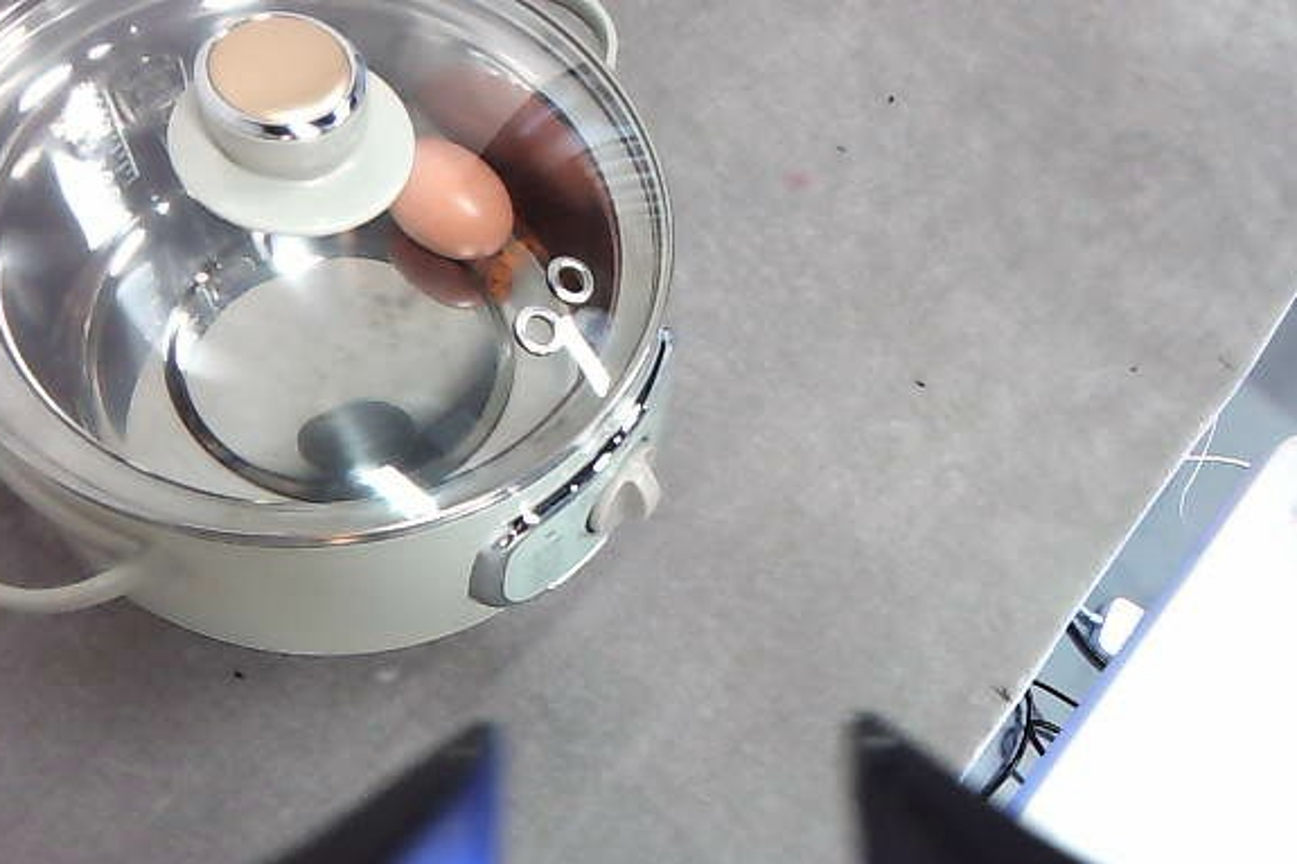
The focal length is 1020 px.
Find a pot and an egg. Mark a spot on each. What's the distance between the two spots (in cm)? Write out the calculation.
Pot: at (307, 434), depth ≈ 43.0 cm
Egg: at (454, 204), depth ≈ 41.3 cm
Difference across the image ≈ 11.2 cm
Depth difference = 43.0 - 41.3 = 1.7 cm
Distance = sqrt(difference across the image^2 + depth difference^2) = sqrt(11.2^2 + 1.7^2) = 11.3 cm
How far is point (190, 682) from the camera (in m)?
0.408
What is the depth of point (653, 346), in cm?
35.7
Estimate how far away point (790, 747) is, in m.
0.441
